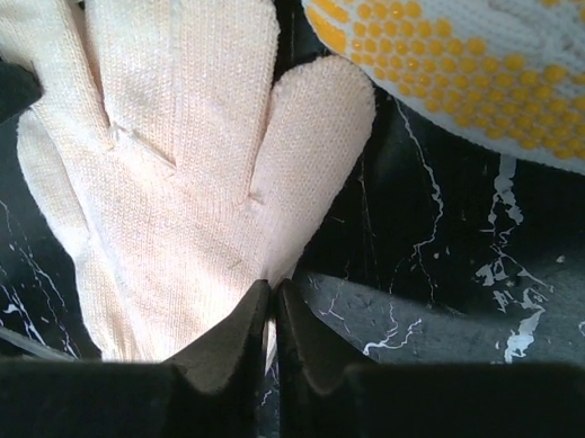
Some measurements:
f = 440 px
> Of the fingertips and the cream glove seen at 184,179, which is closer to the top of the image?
The cream glove seen at 184,179.
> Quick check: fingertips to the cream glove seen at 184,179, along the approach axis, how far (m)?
Approx. 0.023m.
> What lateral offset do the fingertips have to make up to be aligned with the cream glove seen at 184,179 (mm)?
29mm left.
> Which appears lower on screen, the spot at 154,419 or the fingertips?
The spot at 154,419.
